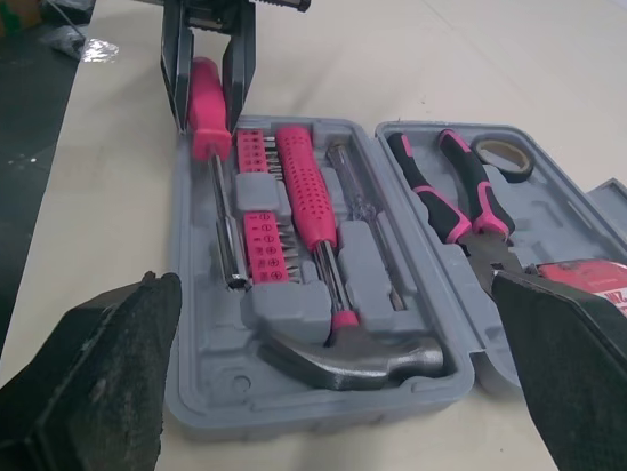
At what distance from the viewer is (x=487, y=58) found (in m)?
0.48

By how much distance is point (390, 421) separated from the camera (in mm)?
176

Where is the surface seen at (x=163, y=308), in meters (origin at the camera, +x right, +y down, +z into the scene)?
(-0.029, 0.014, 0.088)

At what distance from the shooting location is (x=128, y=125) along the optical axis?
0.29m

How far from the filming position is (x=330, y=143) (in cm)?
29.2

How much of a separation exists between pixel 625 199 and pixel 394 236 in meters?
0.15

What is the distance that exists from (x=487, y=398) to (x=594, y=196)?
0.525 ft

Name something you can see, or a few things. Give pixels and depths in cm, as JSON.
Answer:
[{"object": "open tool case", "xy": [217, 365], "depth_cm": 17.6}, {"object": "hammer", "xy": [353, 358], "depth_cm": 17.9}]

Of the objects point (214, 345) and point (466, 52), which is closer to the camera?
point (214, 345)

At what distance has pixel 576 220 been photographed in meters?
0.27

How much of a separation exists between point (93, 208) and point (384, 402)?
175mm

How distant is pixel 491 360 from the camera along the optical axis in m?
0.18

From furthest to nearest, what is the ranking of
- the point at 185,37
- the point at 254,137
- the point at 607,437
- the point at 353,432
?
1. the point at 254,137
2. the point at 185,37
3. the point at 353,432
4. the point at 607,437

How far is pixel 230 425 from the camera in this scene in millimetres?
151

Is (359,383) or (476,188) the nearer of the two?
(359,383)

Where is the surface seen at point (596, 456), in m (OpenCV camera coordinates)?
(0.042, 0.033, 0.066)

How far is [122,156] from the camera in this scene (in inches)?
10.57

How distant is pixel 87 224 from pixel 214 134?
0.08m
